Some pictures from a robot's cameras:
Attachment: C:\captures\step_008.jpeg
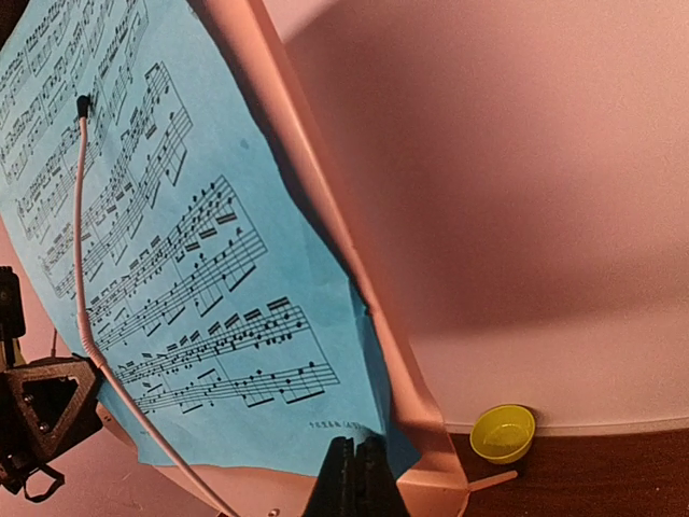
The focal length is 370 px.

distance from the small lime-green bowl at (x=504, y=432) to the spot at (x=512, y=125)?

507 mm.

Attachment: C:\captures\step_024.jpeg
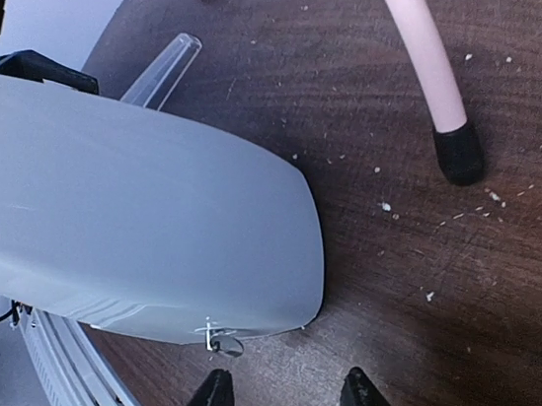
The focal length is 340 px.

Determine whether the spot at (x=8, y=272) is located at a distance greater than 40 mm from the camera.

Yes.

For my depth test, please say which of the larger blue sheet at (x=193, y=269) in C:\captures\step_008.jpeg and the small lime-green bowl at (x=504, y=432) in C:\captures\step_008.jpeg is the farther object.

The small lime-green bowl.

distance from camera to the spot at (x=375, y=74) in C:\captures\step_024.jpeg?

169 mm.

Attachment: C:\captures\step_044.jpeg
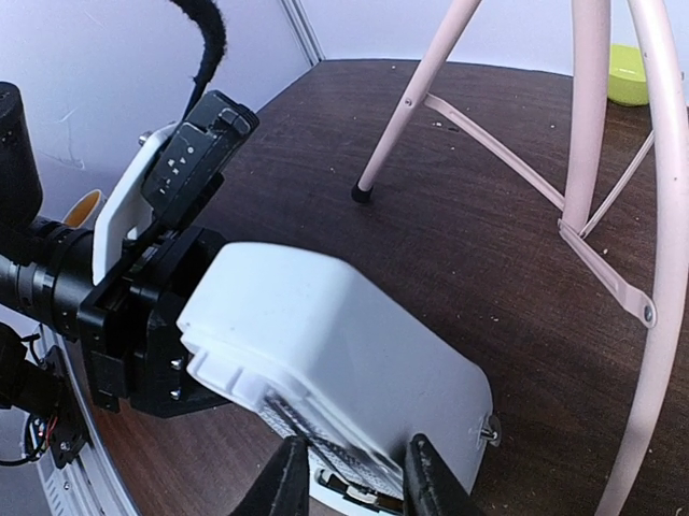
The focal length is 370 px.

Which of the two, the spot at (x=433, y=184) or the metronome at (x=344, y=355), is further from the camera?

The spot at (x=433, y=184).

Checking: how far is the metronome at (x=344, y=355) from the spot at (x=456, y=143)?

359 mm.

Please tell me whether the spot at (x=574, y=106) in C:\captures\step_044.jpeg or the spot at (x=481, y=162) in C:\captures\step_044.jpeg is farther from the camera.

The spot at (x=481, y=162) in C:\captures\step_044.jpeg.

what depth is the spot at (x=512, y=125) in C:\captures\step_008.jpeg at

366 mm.

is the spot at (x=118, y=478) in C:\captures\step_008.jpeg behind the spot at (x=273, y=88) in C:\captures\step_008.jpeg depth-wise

Yes.

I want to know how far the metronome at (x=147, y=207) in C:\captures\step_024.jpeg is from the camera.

104 mm.

